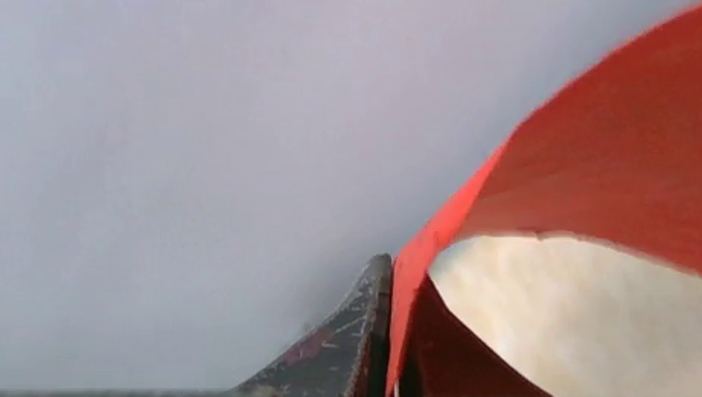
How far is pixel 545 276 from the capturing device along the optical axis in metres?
0.439

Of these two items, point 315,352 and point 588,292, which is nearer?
point 315,352

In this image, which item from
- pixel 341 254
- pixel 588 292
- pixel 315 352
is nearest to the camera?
pixel 315 352

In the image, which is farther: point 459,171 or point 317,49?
point 459,171

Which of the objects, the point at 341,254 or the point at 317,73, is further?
the point at 341,254

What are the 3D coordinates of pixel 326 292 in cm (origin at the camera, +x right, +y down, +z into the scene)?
(-2.0, 8.2, 58.1)

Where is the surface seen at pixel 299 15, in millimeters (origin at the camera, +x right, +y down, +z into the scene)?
(-33, -121, 436)

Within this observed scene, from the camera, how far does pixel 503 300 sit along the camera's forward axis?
457 mm

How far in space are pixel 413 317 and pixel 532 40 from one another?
43.2 cm

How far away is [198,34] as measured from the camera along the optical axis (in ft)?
1.398

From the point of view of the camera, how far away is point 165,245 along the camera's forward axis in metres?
0.510

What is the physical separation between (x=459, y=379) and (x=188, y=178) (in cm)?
42.4

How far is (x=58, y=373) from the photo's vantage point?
1.806ft

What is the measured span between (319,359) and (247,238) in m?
0.445

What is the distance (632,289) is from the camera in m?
0.385

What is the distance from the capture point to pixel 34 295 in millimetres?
504

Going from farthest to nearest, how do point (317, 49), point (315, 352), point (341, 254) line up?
point (341, 254) → point (317, 49) → point (315, 352)

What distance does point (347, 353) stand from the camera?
9.0 centimetres

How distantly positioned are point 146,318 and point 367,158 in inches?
8.56

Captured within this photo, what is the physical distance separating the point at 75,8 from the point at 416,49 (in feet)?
0.727

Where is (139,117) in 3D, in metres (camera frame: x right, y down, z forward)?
(-0.139, -0.054, 0.448)

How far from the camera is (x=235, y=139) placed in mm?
475

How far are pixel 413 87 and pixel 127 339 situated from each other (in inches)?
12.03
